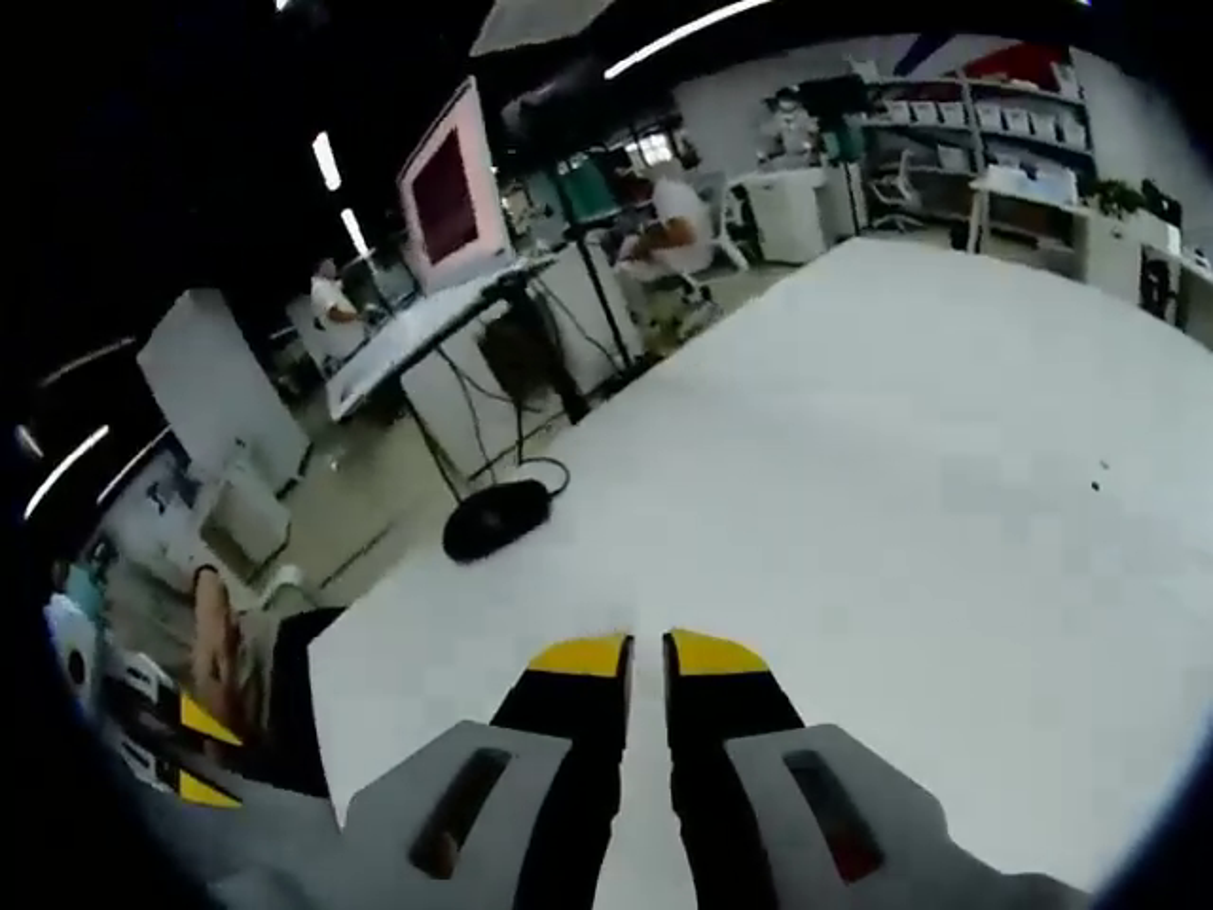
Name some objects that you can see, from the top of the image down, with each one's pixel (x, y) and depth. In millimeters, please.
white office chair: [711, 188], 2003 mm
white office chair: [897, 192], 3130 mm
computer monitor: [452, 205], 423 mm
white cabinet: [785, 209], 2789 mm
white desk: [402, 336], 434 mm
black computer mouse: [491, 518], 328 mm

